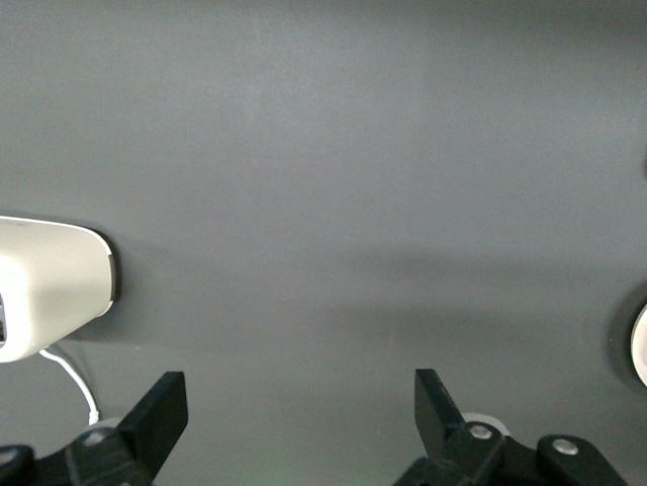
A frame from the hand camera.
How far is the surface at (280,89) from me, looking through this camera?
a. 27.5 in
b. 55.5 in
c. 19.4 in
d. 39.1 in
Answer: c
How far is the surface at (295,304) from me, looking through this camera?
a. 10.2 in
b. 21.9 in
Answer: b
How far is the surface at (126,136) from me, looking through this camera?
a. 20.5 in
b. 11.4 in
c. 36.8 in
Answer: a
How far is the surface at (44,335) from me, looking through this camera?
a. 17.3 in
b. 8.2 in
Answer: a
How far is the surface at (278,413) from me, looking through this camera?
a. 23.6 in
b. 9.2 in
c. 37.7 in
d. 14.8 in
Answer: a
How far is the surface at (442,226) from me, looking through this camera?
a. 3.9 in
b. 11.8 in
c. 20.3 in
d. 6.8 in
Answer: c
